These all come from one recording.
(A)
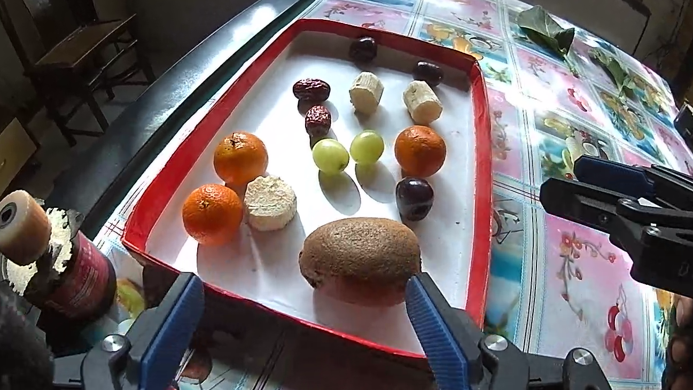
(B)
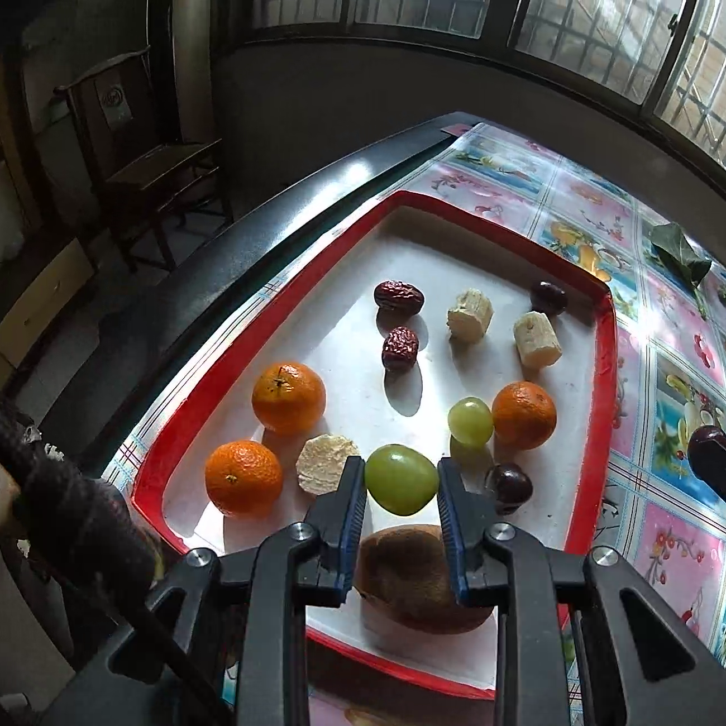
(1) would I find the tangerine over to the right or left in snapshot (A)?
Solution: left
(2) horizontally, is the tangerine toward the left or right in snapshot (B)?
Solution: right
